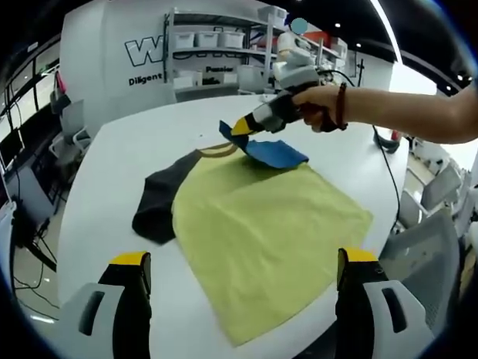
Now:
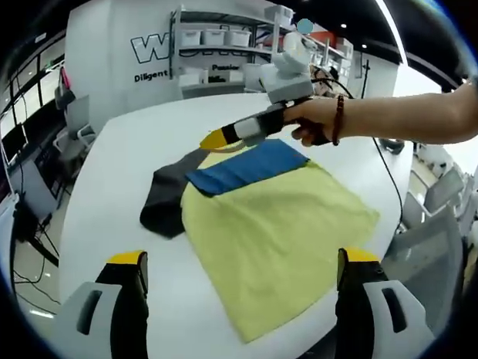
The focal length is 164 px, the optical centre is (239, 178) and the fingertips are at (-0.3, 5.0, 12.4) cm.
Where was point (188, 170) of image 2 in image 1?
[179, 175]
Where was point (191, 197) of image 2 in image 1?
[181, 203]
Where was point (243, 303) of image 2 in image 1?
[233, 307]
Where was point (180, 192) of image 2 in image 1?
[171, 198]
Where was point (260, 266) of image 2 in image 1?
[250, 271]
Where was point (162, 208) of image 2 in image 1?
[153, 214]
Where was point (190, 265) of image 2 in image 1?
[180, 271]
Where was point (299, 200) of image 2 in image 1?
[290, 203]
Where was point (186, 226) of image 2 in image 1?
[176, 232]
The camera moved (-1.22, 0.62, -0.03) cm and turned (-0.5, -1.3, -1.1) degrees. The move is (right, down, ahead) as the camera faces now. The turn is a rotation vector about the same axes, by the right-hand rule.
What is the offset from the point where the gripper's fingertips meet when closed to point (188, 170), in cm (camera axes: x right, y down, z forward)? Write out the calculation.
In image 1: (179, 175)
Lens distortion: small
With the camera's turn undone = (179, 175) rotated by (0.5, 1.3, 1.1) degrees = (183, 172)
Parallax in x = 183 - 188 = -5 px, too small to triangulate
Depth by eye ≈ 35.4 cm
Right of the camera ≈ -11.5 cm
Down from the camera ≈ -1.9 cm
From the fingertips = (right, down, depth) - fingertips = (-11.5, -1.9, 35.4) - (-0.3, 5.0, 12.4) = (-11.2, -6.9, 23.0) cm
Between the fingers? no
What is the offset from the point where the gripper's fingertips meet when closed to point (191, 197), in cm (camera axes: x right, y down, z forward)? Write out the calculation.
In image 1: (181, 203)
Lens distortion: small
With the camera's turn undone = (181, 203) rotated by (0.5, 1.3, 1.1) degrees = (185, 200)
Parallax in x = 185 - 191 = -6 px, too small to triangulate
Depth by eye ≈ 28.8 cm
Right of the camera ≈ -8.8 cm
Down from the camera ≈ 3.5 cm
From the fingertips = (right, down, depth) - fingertips = (-8.8, 3.5, 28.8) - (-0.3, 5.0, 12.4) = (-8.5, -1.5, 16.4) cm
Between the fingers? no
